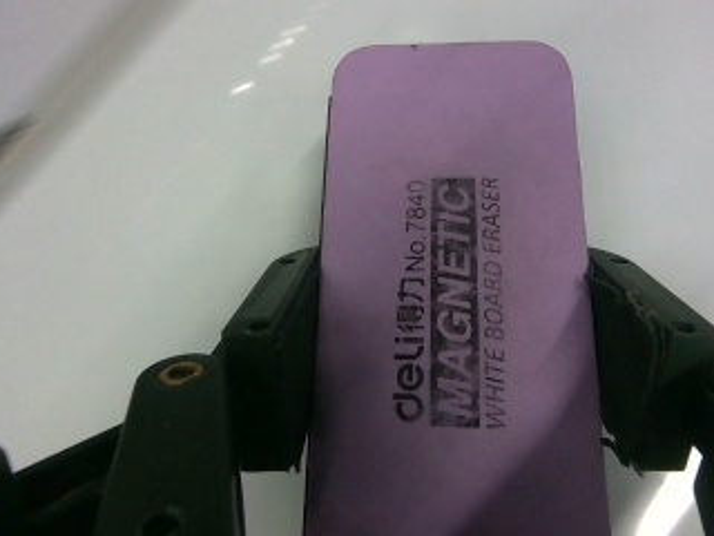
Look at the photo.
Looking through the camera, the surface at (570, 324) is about 77 mm away.
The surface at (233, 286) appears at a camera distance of 134 mm.
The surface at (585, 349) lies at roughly 76 mm from the camera.
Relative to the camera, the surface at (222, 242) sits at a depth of 139 mm.
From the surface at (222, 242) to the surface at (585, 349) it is 100 mm.
